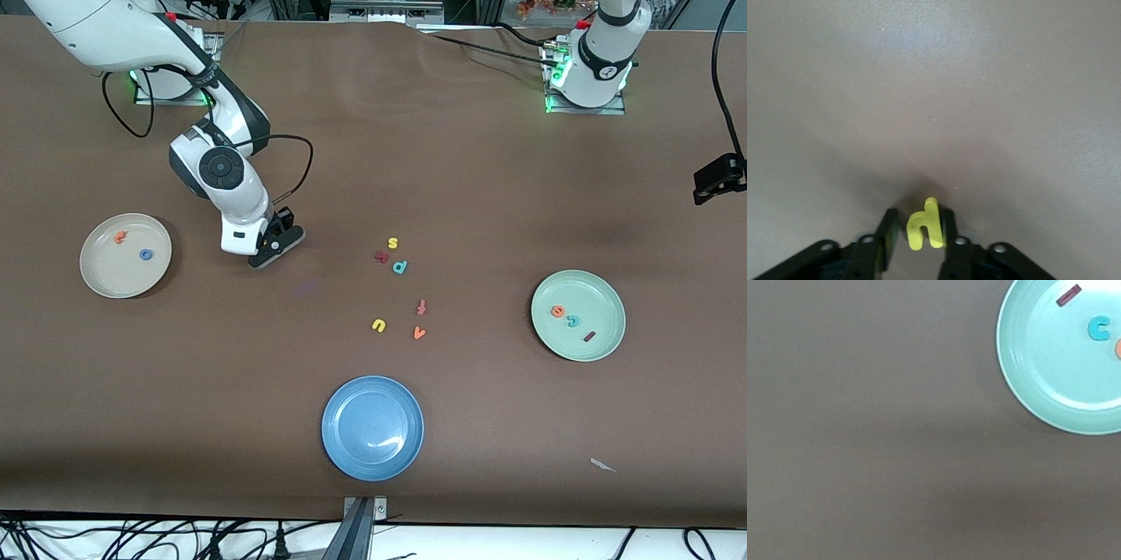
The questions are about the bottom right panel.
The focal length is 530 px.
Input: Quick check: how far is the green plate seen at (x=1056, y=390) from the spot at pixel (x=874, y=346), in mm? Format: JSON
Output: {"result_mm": 198}
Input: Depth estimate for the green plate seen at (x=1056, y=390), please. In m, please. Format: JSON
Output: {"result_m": 0.545}
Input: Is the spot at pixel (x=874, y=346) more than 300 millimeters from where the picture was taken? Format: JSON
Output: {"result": true}
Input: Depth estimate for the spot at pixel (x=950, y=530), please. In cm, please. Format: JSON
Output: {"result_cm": 60.6}
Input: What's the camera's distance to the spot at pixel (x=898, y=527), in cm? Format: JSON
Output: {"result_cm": 61.7}
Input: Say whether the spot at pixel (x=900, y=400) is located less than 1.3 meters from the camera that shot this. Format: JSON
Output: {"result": true}
